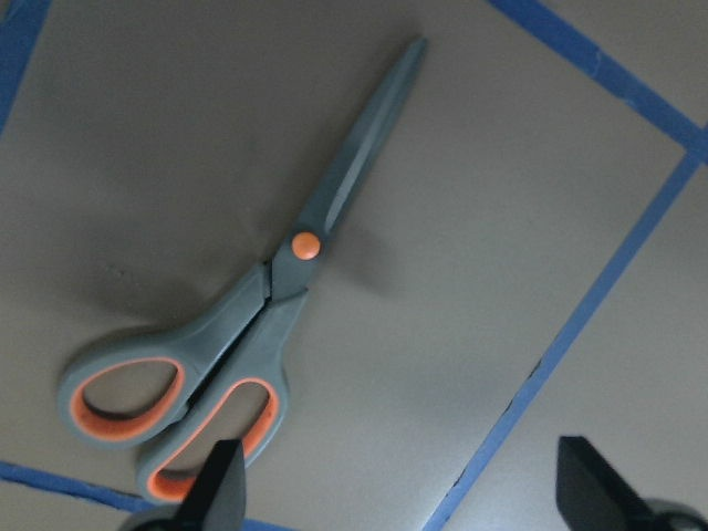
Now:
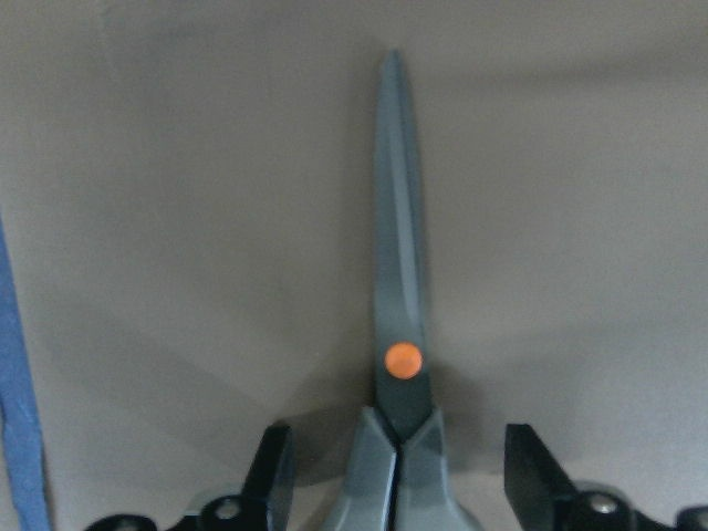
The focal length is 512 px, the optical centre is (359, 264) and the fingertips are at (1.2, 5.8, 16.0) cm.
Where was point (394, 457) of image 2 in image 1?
[260, 307]
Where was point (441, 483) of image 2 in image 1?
[280, 341]
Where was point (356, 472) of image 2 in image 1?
[230, 302]
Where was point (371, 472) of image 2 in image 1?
[239, 308]
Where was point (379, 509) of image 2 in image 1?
[230, 334]
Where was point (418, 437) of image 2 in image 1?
[284, 305]
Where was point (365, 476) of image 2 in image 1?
[233, 308]
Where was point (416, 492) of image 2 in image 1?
[261, 337]
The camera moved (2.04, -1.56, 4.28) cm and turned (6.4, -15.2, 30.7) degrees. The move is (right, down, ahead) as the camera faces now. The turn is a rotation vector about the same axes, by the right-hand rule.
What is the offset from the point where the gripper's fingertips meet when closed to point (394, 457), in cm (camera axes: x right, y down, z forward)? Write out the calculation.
Same point in image 1: (260, 307)
Lens distortion: small
Corrected for the turn = (260, 307) rotated by (-6.4, 15.2, -30.7) degrees = (442, 372)
Parallax in y = 372 - 457 = -85 px
Pixels from centre = 372 - 264 = 108 px
Depth = (focal length * move down - pixels from centre * move ahead) / parallax = (512 * (-1.56) - 108 * 4.28) / (-85) = (-798.72 - 462.24) / (-85) = -1260.96 / (-85) = 14.8 cm
Right of the camera = (x - centre x) * depth / focal length = (394 - 359) * 14.8 / 512 = 1.0 cm
Down from the camera = (y - centre y) * depth / focal length = (457 - 264) * 14.8 / 512 = 5.6 cm
From the fingertips = (right, down, depth) - fingertips = (1.0, 5.6, 14.8) - (1.2, 5.8, 16.0) = (-0.2, -0.2, -1.2) cm
Is that point where the fingertips would close? yes
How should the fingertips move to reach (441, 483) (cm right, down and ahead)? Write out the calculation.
Same point in image 1: (280, 341)
Lens distortion: small
Corrected for the turn = (280, 341) rotated by (-6.4, 15.2, -30.7) degrees = (478, 393)
Parallax in y = 393 - 483 = -90 px
Pixels from centre = 393 - 264 = 129 px
Depth = (focal length * move down - pixels from centre * move ahead) / parallax = (512 * (-1.56) - 129 * 4.28) / (-90) = (-798.72 - 552.12) / (-90) = -1350.84 / (-90) = 15.0 cm
Right of the camera = (x - centre x) * depth / focal length = (441 - 359) * 15.0 / 512 = 2.4 cm
Down from the camera = (y - centre y) * depth / focal length = (483 - 264) * 15.0 / 512 = 6.4 cm
From the fingertips = (right, down, depth) - fingertips = (2.4, 6.4, 15.0) - (1.2, 5.8, 16.0) = (1.2, 0.6, -1.0) cm
Is that point where the fingertips would close? yes
